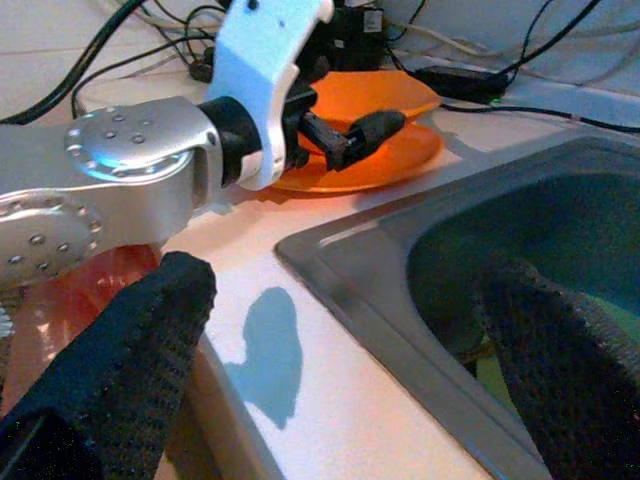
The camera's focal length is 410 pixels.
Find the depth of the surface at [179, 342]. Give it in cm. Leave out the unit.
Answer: 8.1
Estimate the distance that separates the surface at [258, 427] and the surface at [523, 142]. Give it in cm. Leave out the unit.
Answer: 42.2
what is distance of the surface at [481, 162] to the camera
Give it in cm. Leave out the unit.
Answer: 40.9
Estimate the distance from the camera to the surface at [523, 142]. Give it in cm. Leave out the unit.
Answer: 45.1
